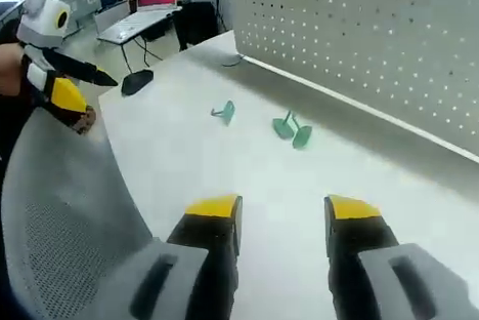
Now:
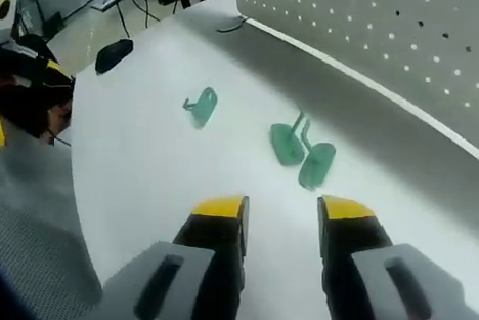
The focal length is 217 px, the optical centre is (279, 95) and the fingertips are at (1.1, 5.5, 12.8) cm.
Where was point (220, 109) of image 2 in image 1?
[238, 115]
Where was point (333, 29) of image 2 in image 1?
[315, 65]
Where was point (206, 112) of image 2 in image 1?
[229, 117]
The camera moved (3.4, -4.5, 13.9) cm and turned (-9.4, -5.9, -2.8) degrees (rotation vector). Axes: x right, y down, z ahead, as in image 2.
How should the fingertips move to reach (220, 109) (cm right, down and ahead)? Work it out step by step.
Match in image 1: (238, 115)
Lens distortion: small
With the camera's turn undone = (238, 115) rotated by (9.4, 5.9, 2.8) degrees = (261, 78)
Disparity in x = 261 − 220 = 41 px
Pixels from centre = 261 − 279 = -18 px
Depth = (focal length × move right − pixels from centre × move ahead) / disparity = (217 × 3.4 − (-18) × 13.9) / 41 = (737.8 − (-250.2)) / 41 = 988 / 41 = 24.1 cm
Right of the camera ≈ -6.8 cm
Down from the camera ≈ 1.6 cm
Offset = (right, down, depth) − fingertips = (-6.8, 1.6, 24.1) − (1.1, 5.5, 12.8) = (-7.9, -3.9, 11.3) cm
Between the fingers? no
